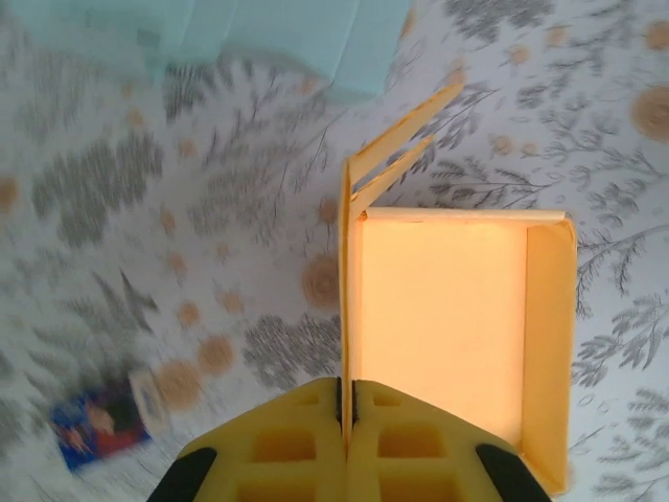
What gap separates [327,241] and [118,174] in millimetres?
193

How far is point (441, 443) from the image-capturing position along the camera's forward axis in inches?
2.56

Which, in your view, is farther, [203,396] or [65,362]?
[65,362]

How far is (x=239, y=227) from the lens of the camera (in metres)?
0.323

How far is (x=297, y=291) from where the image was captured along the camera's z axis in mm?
310

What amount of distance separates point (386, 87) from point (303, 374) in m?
0.227

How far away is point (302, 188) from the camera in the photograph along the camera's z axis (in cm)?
31.7

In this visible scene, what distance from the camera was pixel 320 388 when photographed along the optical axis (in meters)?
0.085

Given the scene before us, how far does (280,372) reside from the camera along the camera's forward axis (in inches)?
12.09

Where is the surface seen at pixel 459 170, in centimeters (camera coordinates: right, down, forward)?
(8.9, -5.9, 29.7)

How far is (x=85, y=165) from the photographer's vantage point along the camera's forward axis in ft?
1.158

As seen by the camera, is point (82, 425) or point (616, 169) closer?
point (616, 169)

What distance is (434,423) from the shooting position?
70mm

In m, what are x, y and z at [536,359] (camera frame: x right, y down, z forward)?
(0.111, 0.060, 0.226)

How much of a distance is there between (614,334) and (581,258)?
0.176 ft

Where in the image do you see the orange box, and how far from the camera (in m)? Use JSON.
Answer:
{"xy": [439, 324], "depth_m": 0.238}

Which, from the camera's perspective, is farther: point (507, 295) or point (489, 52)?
point (489, 52)

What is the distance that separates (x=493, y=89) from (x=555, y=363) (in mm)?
197
